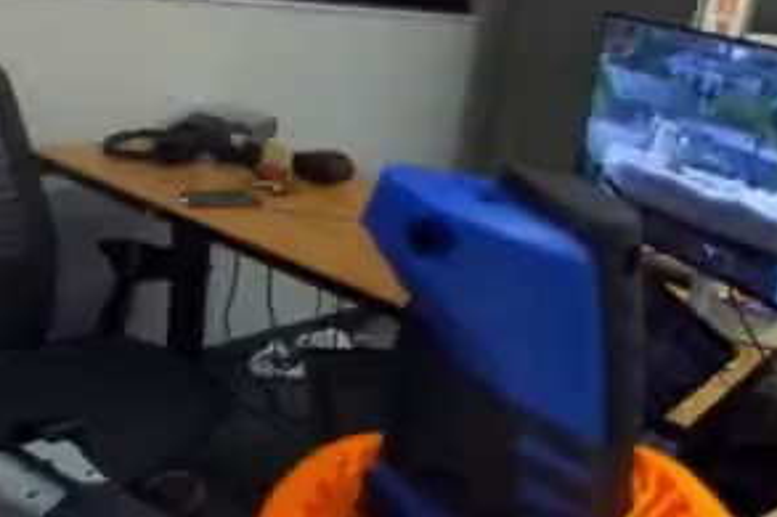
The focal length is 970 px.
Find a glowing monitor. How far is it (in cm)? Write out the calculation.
Pixel: (730, 149)
Opposite edges: (693, 260), (746, 41)
Size in the image = √((746 − 693)² + (260 − 41)²) = 225 px
Real size ≈ 31.6 cm
Distance from the camera = focal length × real size ÷ size in the image = 970 × 31.6 ÷ 225 = 136.2 cm
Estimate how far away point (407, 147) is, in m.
3.074
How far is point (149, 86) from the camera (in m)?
2.282
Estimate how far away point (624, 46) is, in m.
1.527
